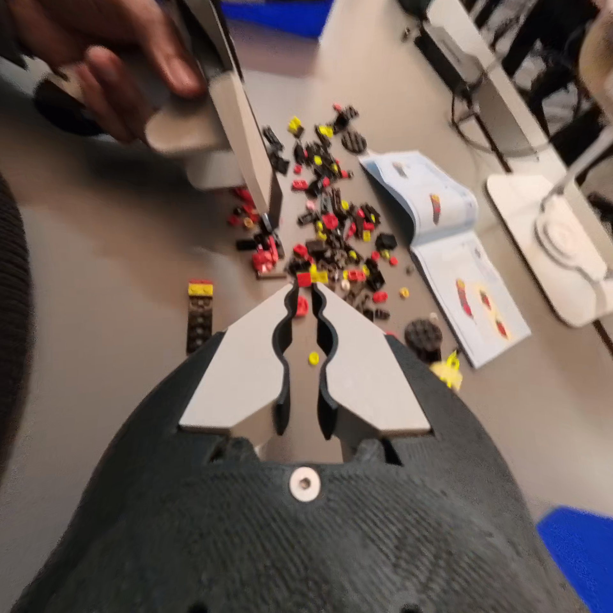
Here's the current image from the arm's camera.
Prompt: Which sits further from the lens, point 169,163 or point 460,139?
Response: Point 460,139, by depth.

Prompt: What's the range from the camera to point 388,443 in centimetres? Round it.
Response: 6 centimetres or so.

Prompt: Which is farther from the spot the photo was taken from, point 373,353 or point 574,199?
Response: Point 574,199 lies farther out.

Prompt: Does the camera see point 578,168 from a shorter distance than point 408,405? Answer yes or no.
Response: No

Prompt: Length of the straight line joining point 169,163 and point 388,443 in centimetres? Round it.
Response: The distance is about 26 centimetres.

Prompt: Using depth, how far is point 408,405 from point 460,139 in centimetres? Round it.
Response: I'd say 46 centimetres.

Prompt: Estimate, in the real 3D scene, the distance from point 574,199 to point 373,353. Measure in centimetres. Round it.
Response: Somewhere around 57 centimetres.

